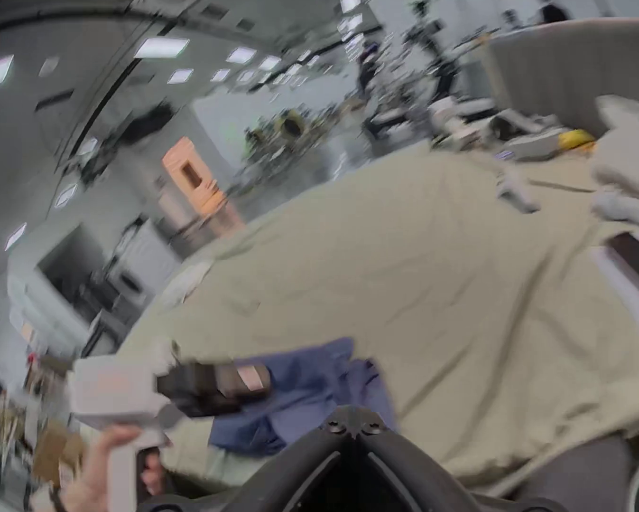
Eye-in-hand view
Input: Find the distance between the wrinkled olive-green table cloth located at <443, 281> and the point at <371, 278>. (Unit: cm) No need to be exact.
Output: Roughly 13 cm.
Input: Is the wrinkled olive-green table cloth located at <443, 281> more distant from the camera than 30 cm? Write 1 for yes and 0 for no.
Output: 1
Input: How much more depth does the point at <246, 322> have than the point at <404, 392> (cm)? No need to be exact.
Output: The point at <246, 322> sits 30 cm further back.
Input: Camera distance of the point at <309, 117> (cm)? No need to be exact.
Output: It's 662 cm away.
